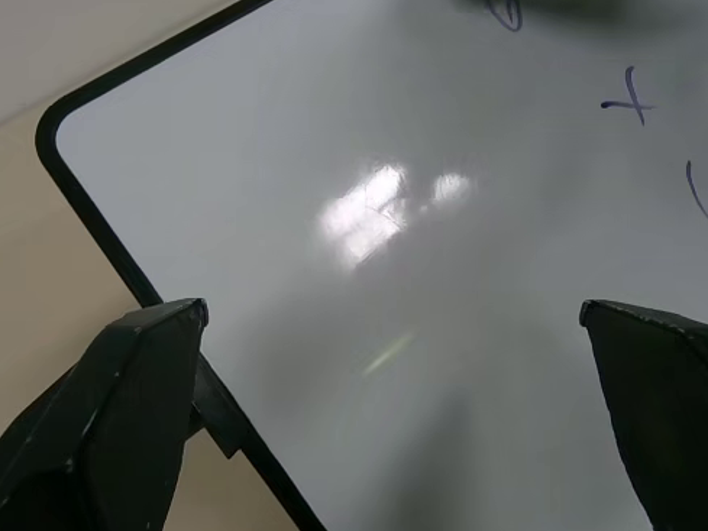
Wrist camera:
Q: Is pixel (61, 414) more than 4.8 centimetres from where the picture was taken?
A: Yes.
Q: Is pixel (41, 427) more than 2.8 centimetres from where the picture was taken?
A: Yes.
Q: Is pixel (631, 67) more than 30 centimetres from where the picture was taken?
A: No.
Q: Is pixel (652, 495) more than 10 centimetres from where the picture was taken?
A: No.
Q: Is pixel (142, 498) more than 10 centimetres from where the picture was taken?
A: No.
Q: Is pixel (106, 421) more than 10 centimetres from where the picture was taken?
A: No.
